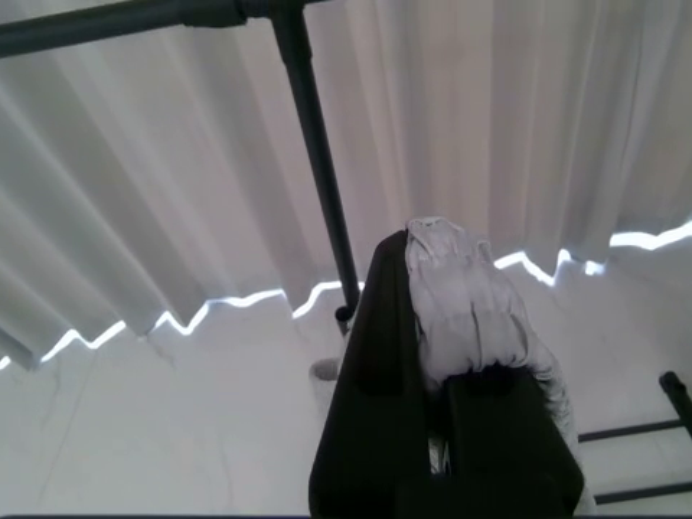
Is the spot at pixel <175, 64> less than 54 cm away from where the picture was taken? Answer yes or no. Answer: No
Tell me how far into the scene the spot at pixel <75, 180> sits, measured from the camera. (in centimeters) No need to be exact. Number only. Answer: 118
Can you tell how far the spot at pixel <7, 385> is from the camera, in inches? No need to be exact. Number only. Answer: 61
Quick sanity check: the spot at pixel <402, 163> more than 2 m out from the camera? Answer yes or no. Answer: No
